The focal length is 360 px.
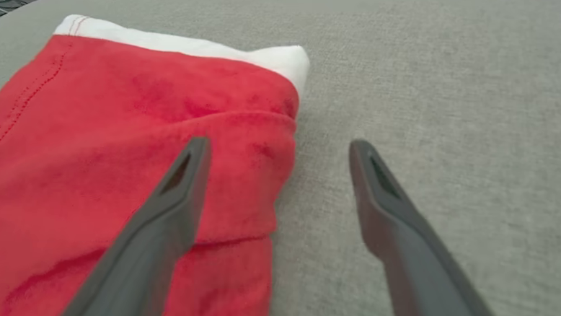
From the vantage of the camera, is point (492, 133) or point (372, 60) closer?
point (492, 133)

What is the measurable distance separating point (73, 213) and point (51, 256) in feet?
0.05

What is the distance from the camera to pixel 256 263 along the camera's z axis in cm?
12.4

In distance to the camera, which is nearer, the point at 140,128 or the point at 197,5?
the point at 140,128

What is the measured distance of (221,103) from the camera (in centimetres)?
13.5

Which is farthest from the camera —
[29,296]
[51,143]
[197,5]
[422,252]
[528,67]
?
[197,5]

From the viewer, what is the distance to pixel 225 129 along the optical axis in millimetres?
128

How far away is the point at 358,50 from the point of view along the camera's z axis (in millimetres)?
221

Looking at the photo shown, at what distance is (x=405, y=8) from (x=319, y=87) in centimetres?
11.5

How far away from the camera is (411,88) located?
186 millimetres

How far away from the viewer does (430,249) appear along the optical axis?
0.07m

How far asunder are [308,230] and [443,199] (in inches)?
2.14

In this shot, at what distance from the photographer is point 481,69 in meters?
0.19

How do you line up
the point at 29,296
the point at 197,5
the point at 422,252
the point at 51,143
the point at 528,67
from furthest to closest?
the point at 197,5
the point at 528,67
the point at 51,143
the point at 29,296
the point at 422,252

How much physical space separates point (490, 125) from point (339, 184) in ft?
0.25

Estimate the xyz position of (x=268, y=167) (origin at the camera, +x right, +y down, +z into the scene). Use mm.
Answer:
(-5, 3, 131)

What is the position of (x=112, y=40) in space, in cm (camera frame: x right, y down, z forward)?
(-8.1, -5.7, 16.7)

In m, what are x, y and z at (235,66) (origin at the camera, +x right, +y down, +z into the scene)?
(-0.018, -0.038, 0.141)

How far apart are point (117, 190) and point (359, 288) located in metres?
0.09

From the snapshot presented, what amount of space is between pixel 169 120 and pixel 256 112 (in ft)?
0.13

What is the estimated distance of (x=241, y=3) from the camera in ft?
1.05

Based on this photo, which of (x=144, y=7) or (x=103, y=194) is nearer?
(x=103, y=194)

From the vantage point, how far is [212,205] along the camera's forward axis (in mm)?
120
